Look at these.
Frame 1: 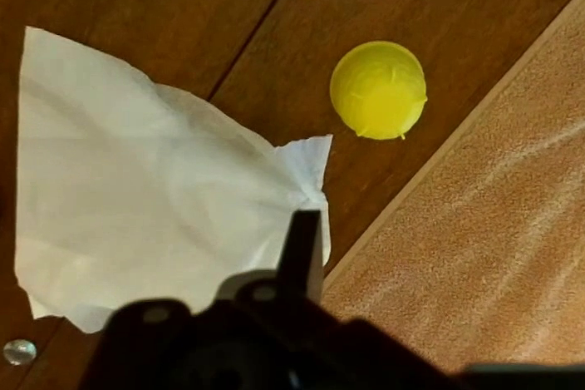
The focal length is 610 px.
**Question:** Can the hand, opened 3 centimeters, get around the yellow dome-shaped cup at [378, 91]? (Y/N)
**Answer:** N

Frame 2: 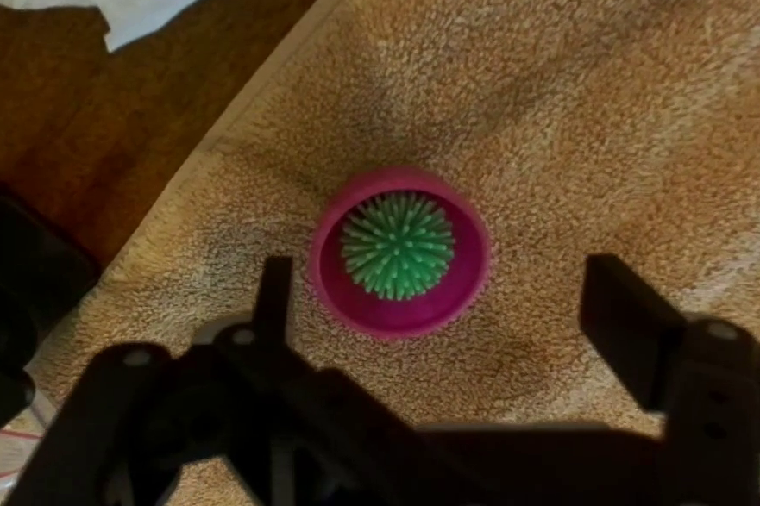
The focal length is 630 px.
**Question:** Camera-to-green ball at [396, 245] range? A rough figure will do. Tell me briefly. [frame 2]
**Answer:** 20 centimeters, roughly.

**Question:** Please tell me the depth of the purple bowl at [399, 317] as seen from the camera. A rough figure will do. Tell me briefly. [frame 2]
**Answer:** 22 centimeters.

